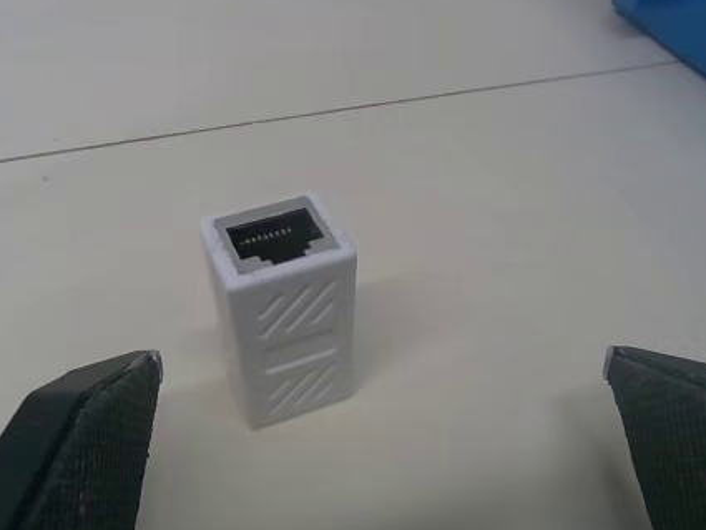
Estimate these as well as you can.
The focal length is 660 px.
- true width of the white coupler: 0.8 inches.
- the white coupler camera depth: 3.9 inches.
